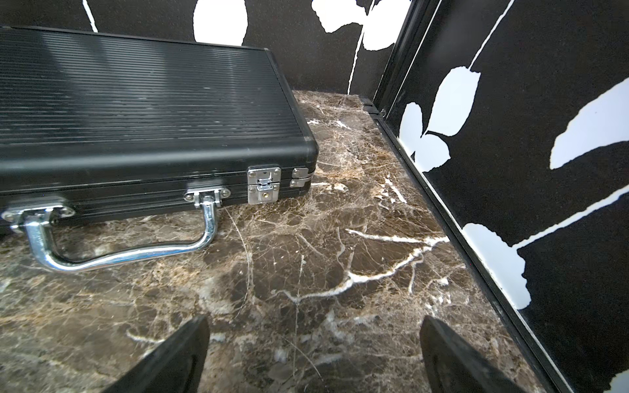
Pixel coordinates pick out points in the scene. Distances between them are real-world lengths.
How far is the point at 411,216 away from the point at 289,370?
0.193 m

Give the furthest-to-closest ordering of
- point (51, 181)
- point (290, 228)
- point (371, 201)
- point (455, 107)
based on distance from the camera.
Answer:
point (455, 107), point (371, 201), point (290, 228), point (51, 181)

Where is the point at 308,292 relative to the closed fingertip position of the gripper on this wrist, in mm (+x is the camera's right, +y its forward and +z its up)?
(-3, 84, -19)

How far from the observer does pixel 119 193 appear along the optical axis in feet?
0.503

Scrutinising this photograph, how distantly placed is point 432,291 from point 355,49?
0.363 meters

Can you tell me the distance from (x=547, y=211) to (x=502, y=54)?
176mm

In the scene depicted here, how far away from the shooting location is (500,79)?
0.262m

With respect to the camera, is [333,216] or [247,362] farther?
[333,216]

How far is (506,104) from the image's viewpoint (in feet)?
0.840

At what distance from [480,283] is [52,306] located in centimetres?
34.7

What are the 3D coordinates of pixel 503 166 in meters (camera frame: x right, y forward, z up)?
(0.227, 0.260, 0.037)

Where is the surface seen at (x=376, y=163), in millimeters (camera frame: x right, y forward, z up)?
(90, 307, 47)

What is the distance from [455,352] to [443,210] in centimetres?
24.3

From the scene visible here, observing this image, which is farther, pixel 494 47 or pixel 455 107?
pixel 455 107

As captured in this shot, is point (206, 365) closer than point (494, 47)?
Yes

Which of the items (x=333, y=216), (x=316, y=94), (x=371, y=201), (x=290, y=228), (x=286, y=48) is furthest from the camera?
(x=316, y=94)

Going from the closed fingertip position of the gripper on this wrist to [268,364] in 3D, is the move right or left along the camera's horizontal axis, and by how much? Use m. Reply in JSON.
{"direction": "left", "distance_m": 0.029}

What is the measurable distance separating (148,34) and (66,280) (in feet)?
1.045

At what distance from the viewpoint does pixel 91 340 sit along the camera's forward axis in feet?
0.447

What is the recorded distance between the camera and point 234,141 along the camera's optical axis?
0.173 meters

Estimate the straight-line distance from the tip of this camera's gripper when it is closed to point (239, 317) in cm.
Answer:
8.8

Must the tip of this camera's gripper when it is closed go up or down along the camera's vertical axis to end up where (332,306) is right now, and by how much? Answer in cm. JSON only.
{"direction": "down", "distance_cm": 2.9}

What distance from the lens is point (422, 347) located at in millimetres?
93

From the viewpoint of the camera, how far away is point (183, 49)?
0.827ft

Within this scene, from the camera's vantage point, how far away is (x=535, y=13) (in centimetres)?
23.0

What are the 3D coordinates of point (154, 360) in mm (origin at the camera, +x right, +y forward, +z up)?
(-49, 68, -46)

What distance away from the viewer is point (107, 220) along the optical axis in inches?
6.71
